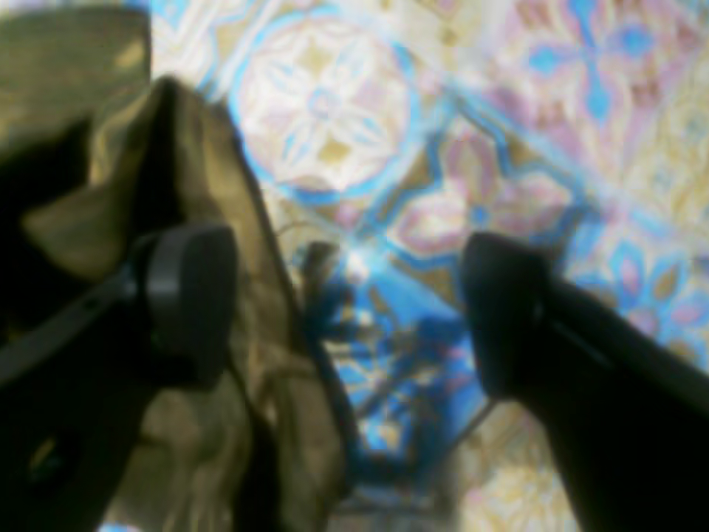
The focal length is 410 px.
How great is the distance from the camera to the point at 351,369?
173mm

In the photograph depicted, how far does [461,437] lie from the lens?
7.25 inches

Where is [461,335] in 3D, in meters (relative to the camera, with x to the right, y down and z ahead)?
(0.046, 0.030, 0.178)

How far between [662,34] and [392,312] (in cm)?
16.6

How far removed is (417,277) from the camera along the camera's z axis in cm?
17.4

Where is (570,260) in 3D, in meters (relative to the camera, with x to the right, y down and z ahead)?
(0.093, -0.002, 0.177)

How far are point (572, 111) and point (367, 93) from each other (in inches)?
3.47

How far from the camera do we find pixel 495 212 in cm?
17.6

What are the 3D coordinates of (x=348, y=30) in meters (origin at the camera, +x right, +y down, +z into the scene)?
(-0.002, -0.098, 0.169)

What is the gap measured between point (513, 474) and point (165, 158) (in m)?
0.20

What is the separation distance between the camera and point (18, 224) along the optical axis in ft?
0.44

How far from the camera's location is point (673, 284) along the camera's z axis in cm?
17.7

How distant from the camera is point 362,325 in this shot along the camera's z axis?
0.17m

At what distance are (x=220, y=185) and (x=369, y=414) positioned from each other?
11.6 cm

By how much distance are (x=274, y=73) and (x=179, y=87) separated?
0.04 meters

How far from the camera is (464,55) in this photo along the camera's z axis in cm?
17.2

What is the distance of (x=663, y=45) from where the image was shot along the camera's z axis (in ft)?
0.58

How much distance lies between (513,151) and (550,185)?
22mm
